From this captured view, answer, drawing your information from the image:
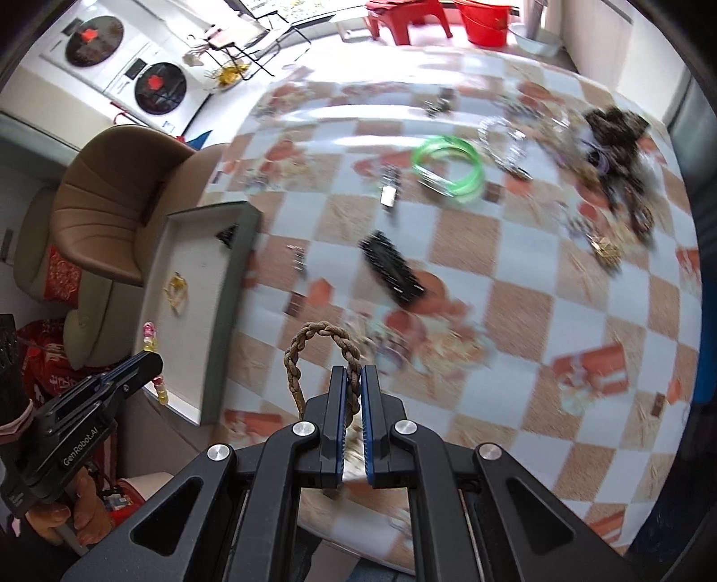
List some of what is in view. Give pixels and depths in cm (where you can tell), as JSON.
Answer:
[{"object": "checked tablecloth", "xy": [515, 305], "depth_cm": 22.3}, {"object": "brown braided rope bracelet", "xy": [294, 351]}, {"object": "black comb clip", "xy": [392, 268], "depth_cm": 26.2}, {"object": "silver bracelet", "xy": [501, 143]}]

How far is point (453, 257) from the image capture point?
0.251 m

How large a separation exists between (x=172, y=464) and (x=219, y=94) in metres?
2.722

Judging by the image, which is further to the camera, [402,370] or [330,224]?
[330,224]

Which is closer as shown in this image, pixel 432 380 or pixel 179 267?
pixel 432 380

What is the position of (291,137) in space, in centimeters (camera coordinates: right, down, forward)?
(-9.2, -26.0, 36.1)

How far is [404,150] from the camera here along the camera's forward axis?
0.955ft

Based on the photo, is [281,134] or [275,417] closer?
[275,417]

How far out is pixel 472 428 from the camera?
8.53 inches

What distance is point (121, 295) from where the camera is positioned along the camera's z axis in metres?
1.046

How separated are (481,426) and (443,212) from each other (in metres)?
0.213

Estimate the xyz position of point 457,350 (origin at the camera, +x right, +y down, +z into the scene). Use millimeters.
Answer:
(96, 40, 235)

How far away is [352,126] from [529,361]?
35.9 cm

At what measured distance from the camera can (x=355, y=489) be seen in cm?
23.7

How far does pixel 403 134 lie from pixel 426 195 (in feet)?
0.339

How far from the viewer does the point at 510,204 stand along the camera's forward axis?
0.238m

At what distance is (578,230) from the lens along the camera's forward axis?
0.206 meters

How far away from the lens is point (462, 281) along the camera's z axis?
244 millimetres
